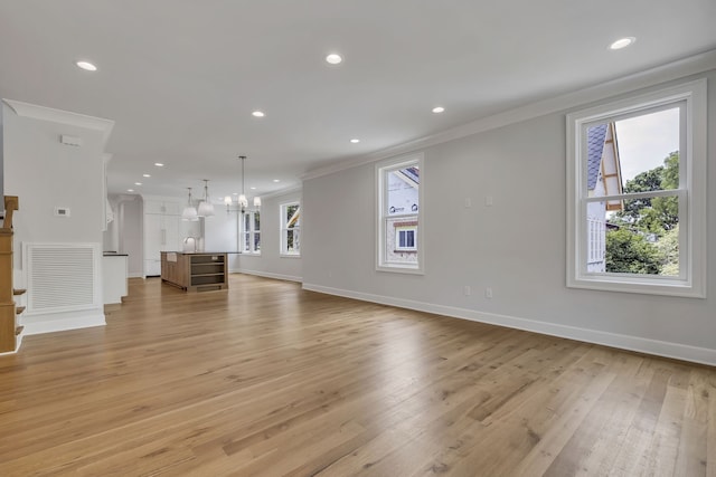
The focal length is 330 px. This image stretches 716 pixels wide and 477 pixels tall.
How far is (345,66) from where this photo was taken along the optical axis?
300cm

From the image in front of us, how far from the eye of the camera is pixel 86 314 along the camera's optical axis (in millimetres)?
4250

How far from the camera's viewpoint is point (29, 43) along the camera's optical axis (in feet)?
8.46

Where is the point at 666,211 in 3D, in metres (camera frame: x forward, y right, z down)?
(3.21, 3.00, -0.26)

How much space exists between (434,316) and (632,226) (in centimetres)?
255

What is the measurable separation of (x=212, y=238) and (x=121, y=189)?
3.08 metres

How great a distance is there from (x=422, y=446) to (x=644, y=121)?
3.81m

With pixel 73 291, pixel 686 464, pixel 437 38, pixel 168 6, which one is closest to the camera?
pixel 686 464

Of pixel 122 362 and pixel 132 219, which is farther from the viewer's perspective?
pixel 132 219

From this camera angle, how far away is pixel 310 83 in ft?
10.8

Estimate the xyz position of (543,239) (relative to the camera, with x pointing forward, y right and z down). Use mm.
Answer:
(3902, 2187, 13)

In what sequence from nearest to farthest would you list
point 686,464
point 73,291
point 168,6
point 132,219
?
point 686,464 < point 168,6 < point 73,291 < point 132,219

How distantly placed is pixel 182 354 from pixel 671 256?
4817 mm

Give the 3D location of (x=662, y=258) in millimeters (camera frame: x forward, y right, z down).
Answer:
(3246, 2995, 198)

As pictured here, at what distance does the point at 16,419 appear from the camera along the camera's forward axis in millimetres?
2008

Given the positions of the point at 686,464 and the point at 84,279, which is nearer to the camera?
the point at 686,464

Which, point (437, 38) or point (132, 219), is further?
point (132, 219)

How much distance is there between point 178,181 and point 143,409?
7.39 m

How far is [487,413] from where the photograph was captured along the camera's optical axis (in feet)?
6.82

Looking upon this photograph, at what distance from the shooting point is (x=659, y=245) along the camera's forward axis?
10.7ft

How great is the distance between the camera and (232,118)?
4.22 metres

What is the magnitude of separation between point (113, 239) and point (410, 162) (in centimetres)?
1018

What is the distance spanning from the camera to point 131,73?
10.1ft
